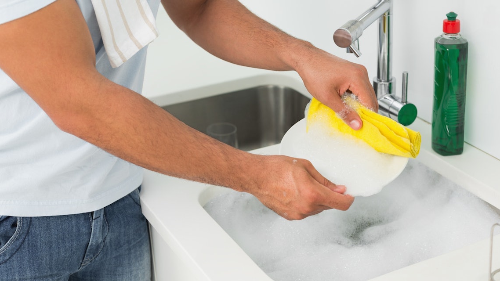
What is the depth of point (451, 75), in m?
2.504
